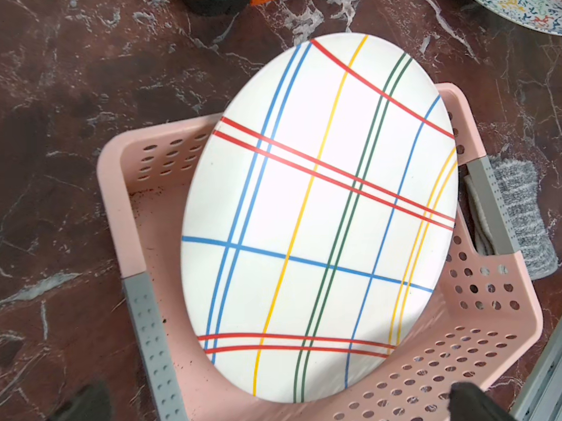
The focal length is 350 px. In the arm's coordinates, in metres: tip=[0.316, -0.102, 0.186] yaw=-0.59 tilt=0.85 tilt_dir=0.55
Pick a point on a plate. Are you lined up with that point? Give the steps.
Plate: at (322, 208)
Spot straight below the gripper: (169, 344)
Offset right in the image ≈ 0.090 m
Offset up in the image ≈ 0.085 m
Image right, in the arm's axes = (cos(yaw), sin(yaw)) = (cos(-0.59), sin(-0.59)) = (0.831, -0.556)
Image up, in the arm's axes = (-sin(yaw), cos(yaw)) = (0.556, 0.831)
Move = offset right · image right + offset up · image up = 0.090 · (0.831, -0.556) + 0.085 · (0.556, 0.831) = (0.122, 0.021) m
Target = tip + move = (0.316, -0.102) + (0.122, 0.021) = (0.438, -0.081) m
Distance to move = √(0.122² + 0.021²) = 0.124 m
Lined up (within 0.02 m)? 0.124 ≥ 0.02, so no
